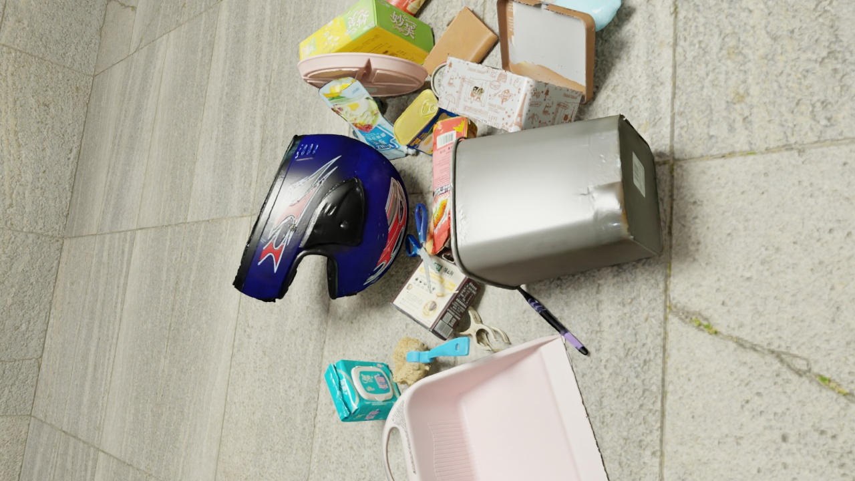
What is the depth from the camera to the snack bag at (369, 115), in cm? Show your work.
Edge pixels: (332, 80), (399, 158)
Actual size across the view ≈ 18.3 cm
Size in pixels = sqrt((399 - 332)^2 + (158 - 80)^2) = 103 px
Focal length ≈ 610 px
Distance = focal length * actual size / size in pixels = 610 * 18.3 / 103 = 108.4 cm
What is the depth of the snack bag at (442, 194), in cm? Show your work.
Edge pixels: (449, 117), (443, 249)
Actual size across the view ≈ 20.8 cm
Size in pixels = sqrt((449 - 443)^2 + (249 - 117)^2) = 132 px
Distance = focal length * actual size / size in pixels = 610 * 20.8 / 132 = 96.1 cm
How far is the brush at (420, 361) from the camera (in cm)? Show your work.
Edge pixels: (392, 356), (468, 354)
Actual size across the view ≈ 11.7 cm
Size in pixels = sqrt((468 - 392)^2 + (356 - 354)^2) = 76 px
Distance = focal length * actual size / size in pixels = 610 * 11.7 / 76 = 93.9 cm
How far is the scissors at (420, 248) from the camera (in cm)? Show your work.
Edge pixels: (417, 203), (434, 293)
Actual size across the view ≈ 14.5 cm
Size in pixels = sqrt((434 - 417)^2 + (293 - 203)^2) = 92 px
Distance = focal length * actual size / size in pixels = 610 * 14.5 / 92 = 96.1 cm
